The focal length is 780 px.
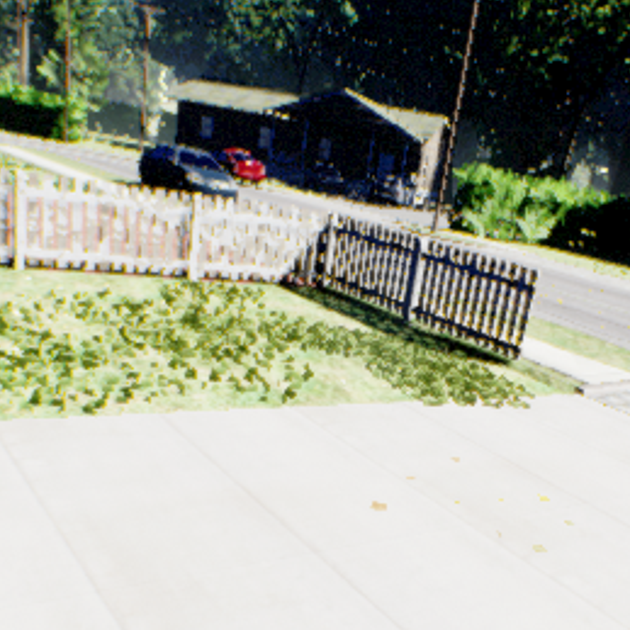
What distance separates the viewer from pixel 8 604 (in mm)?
3605

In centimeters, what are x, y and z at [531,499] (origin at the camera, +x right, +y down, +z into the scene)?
(167, 143, 570)

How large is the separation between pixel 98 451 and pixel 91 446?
10 cm

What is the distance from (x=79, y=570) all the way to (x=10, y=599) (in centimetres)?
39

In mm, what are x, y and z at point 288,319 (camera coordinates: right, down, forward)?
(-334, 145, 11105)

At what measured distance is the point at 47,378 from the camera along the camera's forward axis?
22.8 ft

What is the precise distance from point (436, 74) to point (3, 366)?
69.3 meters

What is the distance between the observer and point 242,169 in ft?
141

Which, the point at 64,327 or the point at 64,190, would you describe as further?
the point at 64,190

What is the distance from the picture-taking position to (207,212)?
12886mm

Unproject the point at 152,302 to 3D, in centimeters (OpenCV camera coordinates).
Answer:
(-205, -6, 1054)

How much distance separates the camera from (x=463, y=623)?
3.85 meters

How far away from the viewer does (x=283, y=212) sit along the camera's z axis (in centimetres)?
1360

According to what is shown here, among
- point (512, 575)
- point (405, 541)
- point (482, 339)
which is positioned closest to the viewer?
point (512, 575)

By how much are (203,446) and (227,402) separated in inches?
45.8

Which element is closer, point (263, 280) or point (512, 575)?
point (512, 575)

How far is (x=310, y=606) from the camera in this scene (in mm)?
3855

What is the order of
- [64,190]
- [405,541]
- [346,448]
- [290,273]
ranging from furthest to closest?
[290,273]
[64,190]
[346,448]
[405,541]

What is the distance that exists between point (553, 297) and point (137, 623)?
16.3 metres

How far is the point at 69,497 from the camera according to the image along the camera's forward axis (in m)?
4.79

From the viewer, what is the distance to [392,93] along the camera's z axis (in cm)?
7595

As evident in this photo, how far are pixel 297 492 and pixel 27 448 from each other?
184cm

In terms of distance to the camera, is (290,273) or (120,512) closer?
(120,512)
